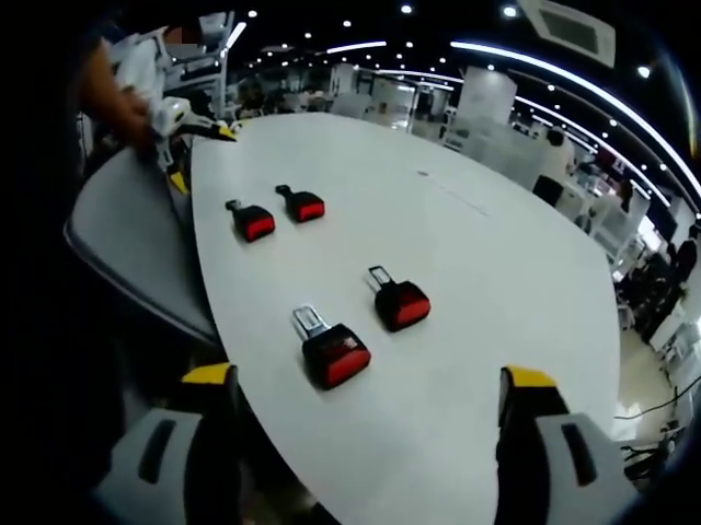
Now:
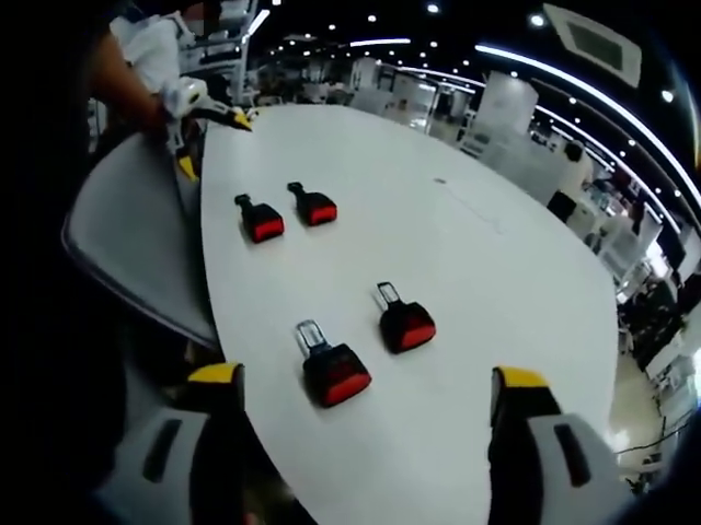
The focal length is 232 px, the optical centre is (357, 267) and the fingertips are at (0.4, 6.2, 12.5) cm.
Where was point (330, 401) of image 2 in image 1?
[331, 382]
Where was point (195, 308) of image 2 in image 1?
[194, 306]
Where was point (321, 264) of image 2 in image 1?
[313, 255]
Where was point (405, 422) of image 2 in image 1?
[410, 398]
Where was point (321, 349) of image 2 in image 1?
[318, 331]
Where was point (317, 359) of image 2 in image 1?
[315, 341]
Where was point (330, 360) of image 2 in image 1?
[328, 341]
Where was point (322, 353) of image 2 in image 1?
[320, 335]
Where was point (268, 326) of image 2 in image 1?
[266, 316]
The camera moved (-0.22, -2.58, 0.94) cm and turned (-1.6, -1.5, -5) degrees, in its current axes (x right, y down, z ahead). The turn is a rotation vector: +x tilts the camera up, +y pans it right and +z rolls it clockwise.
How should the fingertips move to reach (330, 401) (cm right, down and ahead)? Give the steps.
In image 1: (331, 382)
Lens distortion: too large to triangulate
Depth ≈ 17.4 cm
Right of the camera ≈ -2.4 cm
Down from the camera ≈ 11.6 cm
Offset = (right, down, depth) − fingertips = (-2.4, 11.6, 17.4) − (0.4, 6.2, 12.5) = (-2.8, 5.4, 4.9) cm
Would the fingertips close on that exact spot? no
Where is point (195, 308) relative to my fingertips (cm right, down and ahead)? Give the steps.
In image 1: (194, 306)
Lens distortion: too large to triangulate
Depth ≈ 20.9 cm
Right of the camera ≈ -18.1 cm
Down from the camera ≈ 4.6 cm
Offset = (right, down, depth) − fingertips = (-18.1, 4.6, 20.9) − (0.4, 6.2, 12.5) = (-18.5, -1.6, 8.4) cm
Would the fingertips close on that exact spot? no
